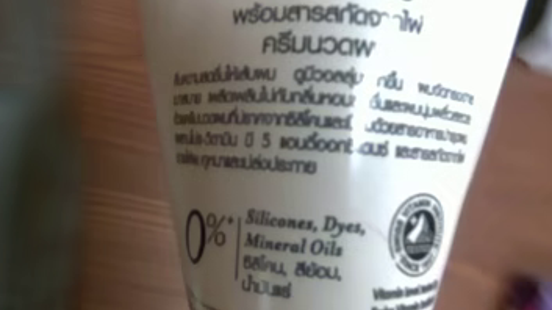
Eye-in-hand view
Can you tell how far the white tube at (329, 116) is from the camera?
A: 189 mm
B: 28 mm
C: 53 mm
D: 100 mm
C
Please verify whether the lens is less than 800 mm from the spot at (39, 169).
A: No
B: Yes
B
How far does the spot at (64, 52) lie from the point of view of this shot?
A: 240 mm
B: 800 mm
C: 438 mm
D: 1459 mm
C
What distance is the spot at (532, 265) from the camera at?
A: 80 mm
B: 492 mm
C: 269 mm
D: 147 mm
B
For the log: distance between the spot at (313, 100) and the white tube at (329, 116)? No need to be exact.
2 mm
